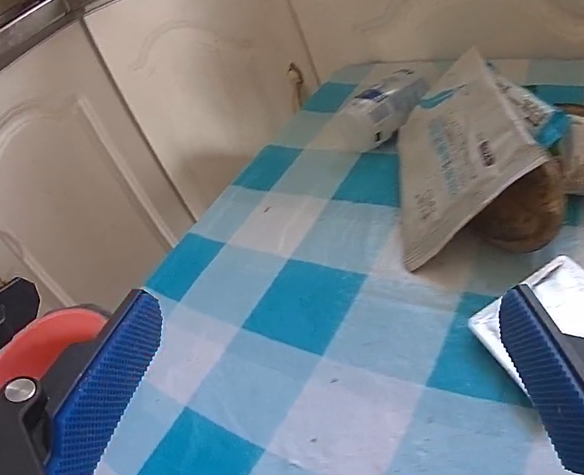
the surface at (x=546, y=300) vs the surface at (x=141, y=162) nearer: the surface at (x=546, y=300)
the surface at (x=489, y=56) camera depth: 38.9cm
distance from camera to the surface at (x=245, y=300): 27.4cm
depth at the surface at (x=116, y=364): 9.4cm
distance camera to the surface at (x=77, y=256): 74.0cm
